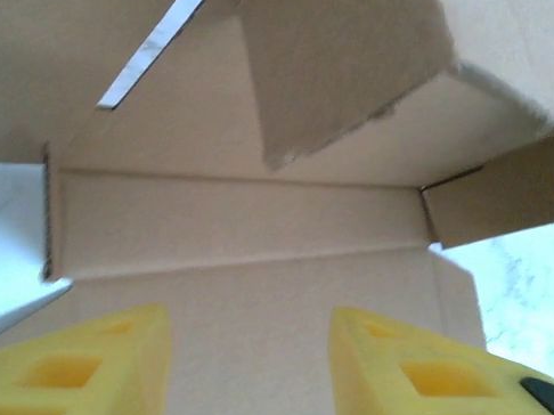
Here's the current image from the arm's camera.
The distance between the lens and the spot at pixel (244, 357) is 230 mm.
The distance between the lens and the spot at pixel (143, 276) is 198 mm.
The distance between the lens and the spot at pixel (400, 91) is 69 mm.
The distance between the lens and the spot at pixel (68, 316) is 175 mm.
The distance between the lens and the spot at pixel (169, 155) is 193 mm.
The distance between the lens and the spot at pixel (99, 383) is 62 mm.
